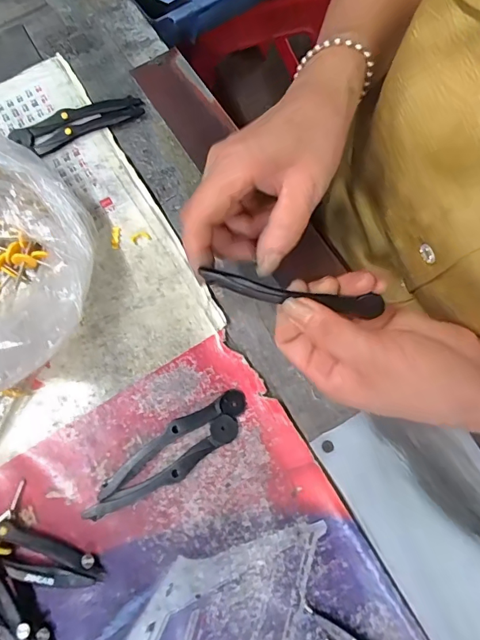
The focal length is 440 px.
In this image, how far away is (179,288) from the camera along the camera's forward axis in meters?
0.33

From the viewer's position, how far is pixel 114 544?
30.4 centimetres

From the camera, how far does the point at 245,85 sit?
1083mm

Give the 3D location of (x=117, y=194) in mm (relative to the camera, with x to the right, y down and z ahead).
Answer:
(-98, -100, 327)

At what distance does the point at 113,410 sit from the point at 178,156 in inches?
7.94

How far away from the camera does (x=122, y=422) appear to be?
0.31m

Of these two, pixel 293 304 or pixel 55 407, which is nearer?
pixel 293 304

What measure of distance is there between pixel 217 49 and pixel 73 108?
347 millimetres

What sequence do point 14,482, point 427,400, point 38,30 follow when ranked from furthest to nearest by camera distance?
point 38,30
point 14,482
point 427,400

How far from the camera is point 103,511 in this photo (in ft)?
0.99

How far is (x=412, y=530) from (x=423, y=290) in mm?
151

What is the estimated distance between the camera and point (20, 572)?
0.935ft

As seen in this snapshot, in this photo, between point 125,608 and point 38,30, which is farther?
point 38,30

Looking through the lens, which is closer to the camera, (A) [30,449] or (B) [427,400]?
(B) [427,400]

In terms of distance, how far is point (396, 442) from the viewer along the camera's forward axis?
0.33m

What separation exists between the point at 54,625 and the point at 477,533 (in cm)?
26.7

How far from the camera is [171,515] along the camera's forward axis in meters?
0.31

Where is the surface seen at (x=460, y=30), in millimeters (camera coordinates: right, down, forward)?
(111, -148, 212)

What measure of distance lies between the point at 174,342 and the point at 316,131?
0.17 meters

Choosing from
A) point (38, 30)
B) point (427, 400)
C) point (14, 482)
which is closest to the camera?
point (427, 400)

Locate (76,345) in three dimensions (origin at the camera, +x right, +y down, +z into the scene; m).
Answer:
(-0.119, 0.016, 0.314)

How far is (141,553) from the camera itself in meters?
0.30

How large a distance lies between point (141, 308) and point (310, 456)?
6.03 inches
